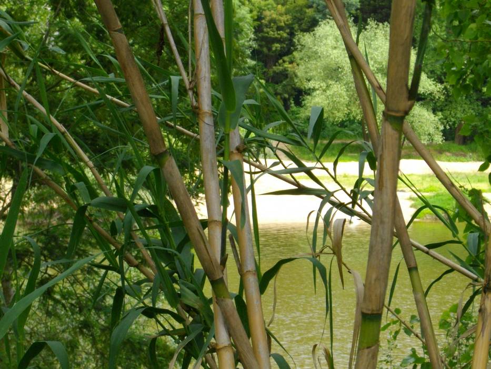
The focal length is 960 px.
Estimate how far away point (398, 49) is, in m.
2.19
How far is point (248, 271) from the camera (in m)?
2.29
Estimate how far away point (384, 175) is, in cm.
220.9
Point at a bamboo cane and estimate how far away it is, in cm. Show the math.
Location: (273, 174)
Endpoints: (40, 64), (479, 279)
Apparent size = sqrt((479 - 40)^2 + (279 - 64)^2) = 489 px
True size: about 120.0 cm
Depth = focal length * true size / apparent size = 960 * 120.0 / 489 = 235.6 cm
